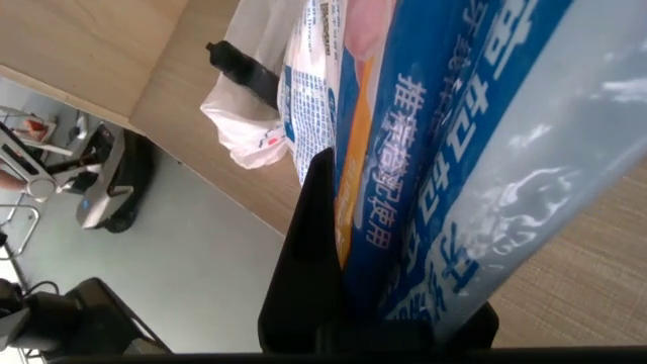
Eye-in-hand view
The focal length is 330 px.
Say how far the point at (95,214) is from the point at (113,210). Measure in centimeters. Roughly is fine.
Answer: 8 centimeters.
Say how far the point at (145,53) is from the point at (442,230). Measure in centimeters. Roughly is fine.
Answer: 78 centimeters.
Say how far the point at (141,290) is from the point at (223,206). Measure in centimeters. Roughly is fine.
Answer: 62 centimeters.
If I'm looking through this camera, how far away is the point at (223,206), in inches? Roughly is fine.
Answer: 59 inches.
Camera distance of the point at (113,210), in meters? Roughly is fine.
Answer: 1.70 meters.
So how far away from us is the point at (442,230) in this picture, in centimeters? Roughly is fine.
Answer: 6 centimeters.
